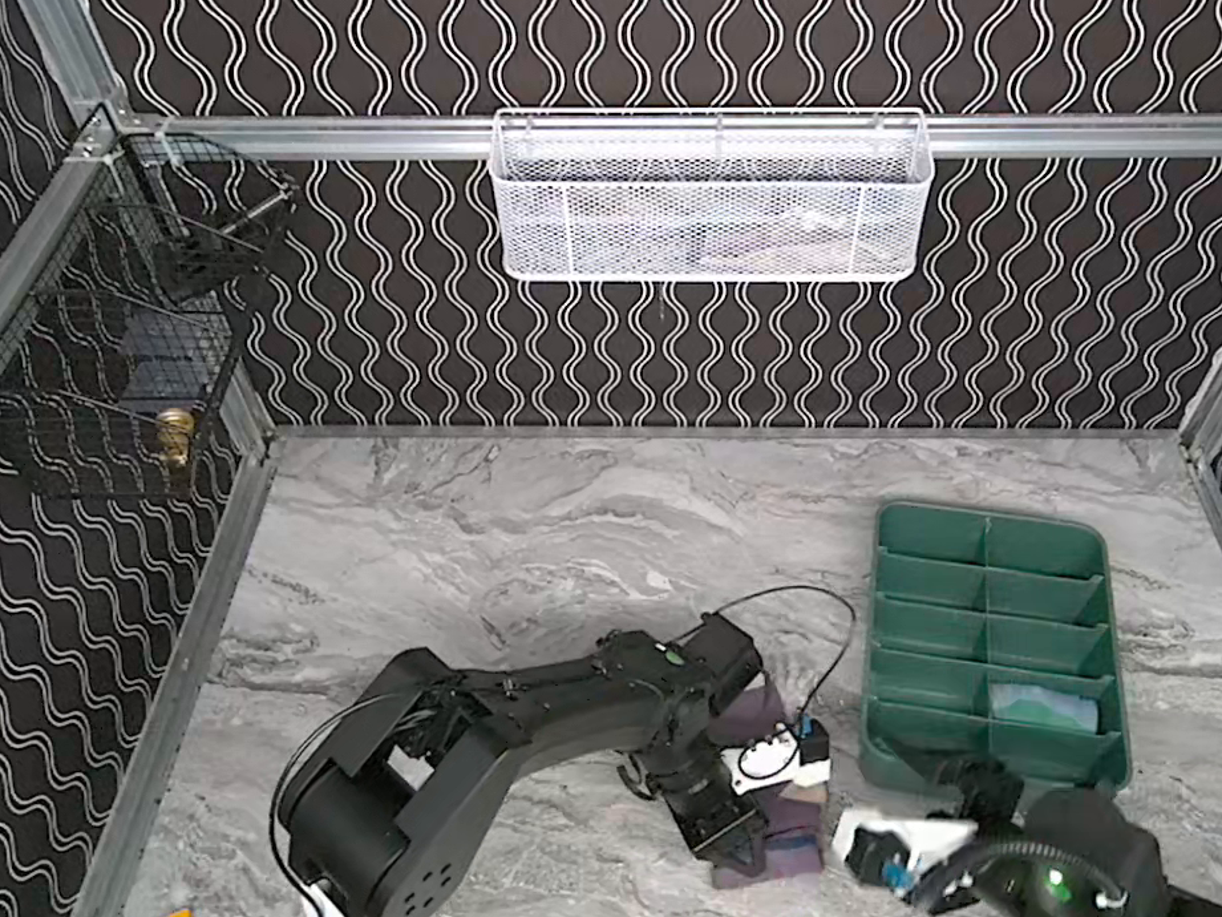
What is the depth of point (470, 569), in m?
1.10
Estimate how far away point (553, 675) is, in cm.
63.3
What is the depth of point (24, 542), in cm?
83.4
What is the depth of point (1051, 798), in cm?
59.3
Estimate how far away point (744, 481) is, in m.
1.19
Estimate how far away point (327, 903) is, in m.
0.54
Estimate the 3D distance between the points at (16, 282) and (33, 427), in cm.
57.9
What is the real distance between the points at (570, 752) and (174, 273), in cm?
64.7
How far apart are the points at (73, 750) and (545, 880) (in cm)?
45.5
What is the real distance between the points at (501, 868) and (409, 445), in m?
0.56
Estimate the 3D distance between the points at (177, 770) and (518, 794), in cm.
34.1
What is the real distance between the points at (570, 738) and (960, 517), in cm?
59.7
